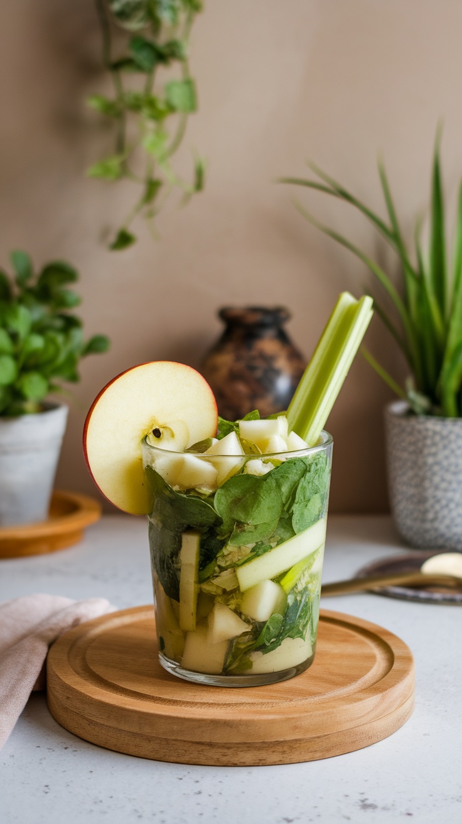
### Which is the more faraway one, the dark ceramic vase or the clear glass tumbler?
The dark ceramic vase.

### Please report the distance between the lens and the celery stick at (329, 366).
63.7 cm.

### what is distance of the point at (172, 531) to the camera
59.5 cm.

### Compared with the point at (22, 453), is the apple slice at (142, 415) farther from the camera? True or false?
False.

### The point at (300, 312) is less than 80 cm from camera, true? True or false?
False.

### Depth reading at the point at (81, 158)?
101.2 cm.

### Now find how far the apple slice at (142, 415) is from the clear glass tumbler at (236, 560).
8.7 cm.

